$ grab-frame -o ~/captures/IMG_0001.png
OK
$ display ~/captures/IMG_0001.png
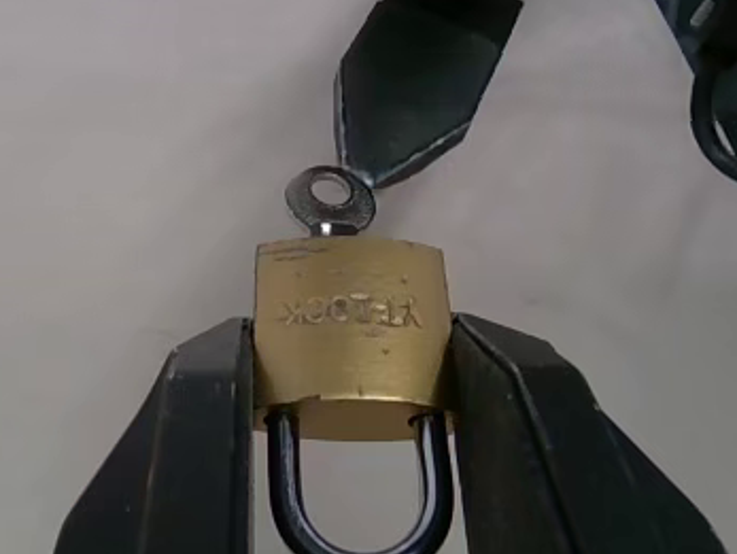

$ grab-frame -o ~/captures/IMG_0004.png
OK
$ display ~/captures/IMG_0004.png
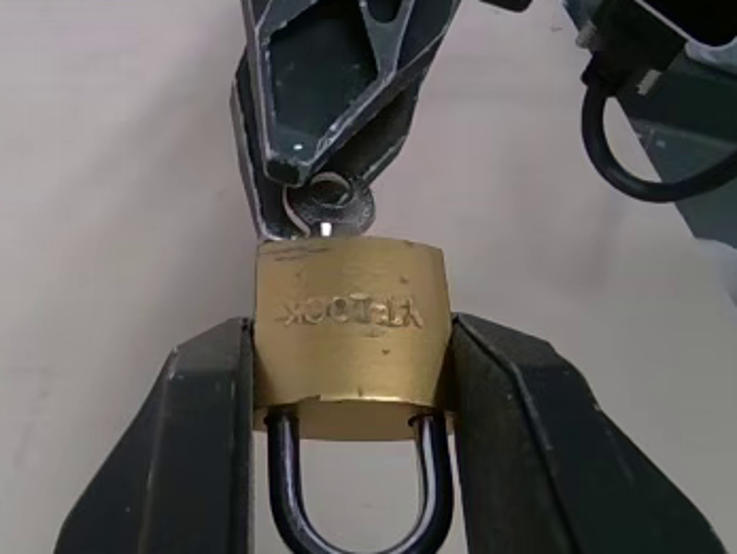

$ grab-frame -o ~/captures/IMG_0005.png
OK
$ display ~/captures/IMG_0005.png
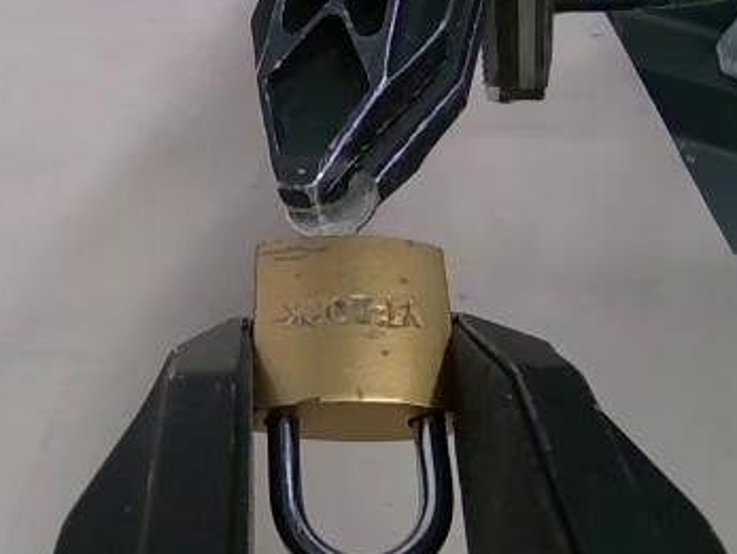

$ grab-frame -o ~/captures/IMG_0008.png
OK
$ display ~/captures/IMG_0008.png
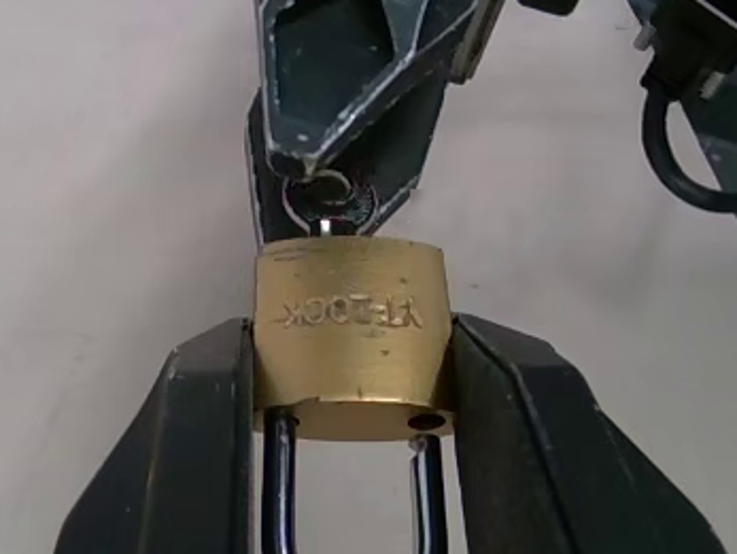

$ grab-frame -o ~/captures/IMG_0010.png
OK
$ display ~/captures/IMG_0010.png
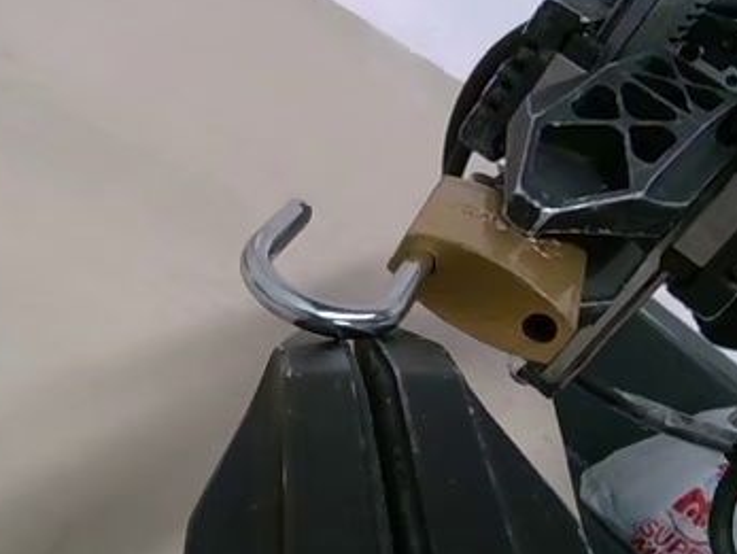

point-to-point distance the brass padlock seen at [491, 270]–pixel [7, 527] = 16.0cm.
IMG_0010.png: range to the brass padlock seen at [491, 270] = 11.0cm.
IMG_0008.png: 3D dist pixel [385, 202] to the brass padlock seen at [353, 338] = 2.5cm.
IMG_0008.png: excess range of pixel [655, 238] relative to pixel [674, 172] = 6.4cm.
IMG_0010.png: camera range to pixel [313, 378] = 7.9cm.
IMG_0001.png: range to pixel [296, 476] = 9.1cm.
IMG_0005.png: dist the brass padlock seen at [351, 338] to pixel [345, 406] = 0.8cm.
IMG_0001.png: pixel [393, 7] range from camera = 20.5cm.
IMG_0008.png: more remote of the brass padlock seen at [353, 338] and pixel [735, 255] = Pixel [735, 255].
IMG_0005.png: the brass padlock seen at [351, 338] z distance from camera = 9.6cm.
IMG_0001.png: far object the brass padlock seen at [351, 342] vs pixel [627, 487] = The brass padlock seen at [351, 342].
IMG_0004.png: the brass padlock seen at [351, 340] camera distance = 9.5cm.
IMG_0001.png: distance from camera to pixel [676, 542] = 6.5cm.
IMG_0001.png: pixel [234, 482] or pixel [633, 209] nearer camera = Pixel [234, 482].
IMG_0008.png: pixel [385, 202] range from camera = 11.0cm.
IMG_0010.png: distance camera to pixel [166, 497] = 24.6cm.
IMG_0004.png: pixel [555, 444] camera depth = 7.3cm.
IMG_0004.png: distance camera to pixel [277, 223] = 10.5cm.
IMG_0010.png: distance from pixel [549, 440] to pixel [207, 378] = 18.0cm.
